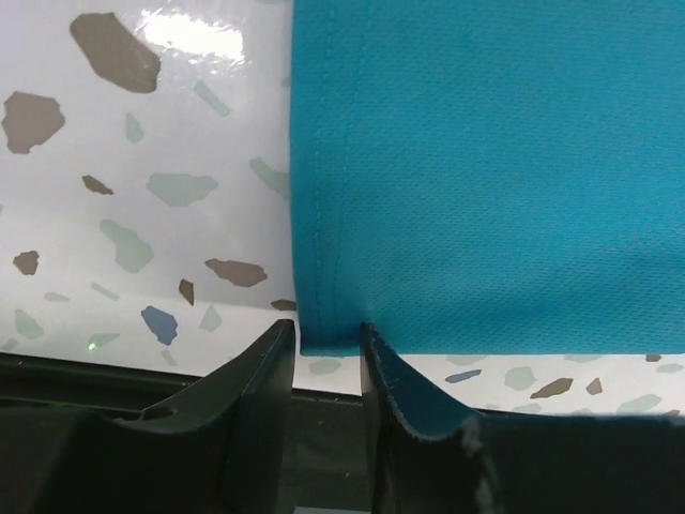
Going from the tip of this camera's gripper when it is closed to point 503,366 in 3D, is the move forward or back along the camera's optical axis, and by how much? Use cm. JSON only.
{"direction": "forward", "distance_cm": 3.5}

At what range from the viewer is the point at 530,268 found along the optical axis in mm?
141

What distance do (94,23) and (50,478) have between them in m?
0.11

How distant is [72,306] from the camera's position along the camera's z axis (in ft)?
0.51

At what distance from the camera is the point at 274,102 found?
0.11 metres

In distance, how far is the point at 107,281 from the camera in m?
0.15

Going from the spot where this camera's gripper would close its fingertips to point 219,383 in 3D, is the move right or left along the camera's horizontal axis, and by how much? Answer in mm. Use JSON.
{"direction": "left", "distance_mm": 19}

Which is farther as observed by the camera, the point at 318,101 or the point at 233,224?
the point at 233,224

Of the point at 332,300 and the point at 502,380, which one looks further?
the point at 502,380

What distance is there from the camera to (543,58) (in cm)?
10.4

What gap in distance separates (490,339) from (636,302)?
0.05 metres

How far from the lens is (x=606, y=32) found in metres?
0.10

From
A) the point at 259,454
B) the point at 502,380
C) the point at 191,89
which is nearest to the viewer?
the point at 259,454

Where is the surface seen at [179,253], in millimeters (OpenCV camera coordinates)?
(-58, -2, 141)

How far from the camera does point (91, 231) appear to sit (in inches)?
5.33

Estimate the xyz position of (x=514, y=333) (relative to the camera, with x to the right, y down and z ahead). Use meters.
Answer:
(0.063, 0.028, 0.158)

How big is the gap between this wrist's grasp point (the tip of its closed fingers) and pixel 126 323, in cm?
8.0

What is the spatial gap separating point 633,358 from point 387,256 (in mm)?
127

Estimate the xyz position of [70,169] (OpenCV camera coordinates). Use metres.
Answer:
(-0.082, -0.027, 0.122)

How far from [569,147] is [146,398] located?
191 mm

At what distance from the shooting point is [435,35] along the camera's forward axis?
100 millimetres

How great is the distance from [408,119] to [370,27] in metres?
0.03

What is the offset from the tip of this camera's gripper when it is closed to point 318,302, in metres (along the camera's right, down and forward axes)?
(-0.003, -0.009, 0.003)

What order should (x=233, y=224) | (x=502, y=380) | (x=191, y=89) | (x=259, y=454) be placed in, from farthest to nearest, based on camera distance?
(x=502, y=380), (x=233, y=224), (x=191, y=89), (x=259, y=454)

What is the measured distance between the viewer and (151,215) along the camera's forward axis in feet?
0.43

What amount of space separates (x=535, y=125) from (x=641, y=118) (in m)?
0.03
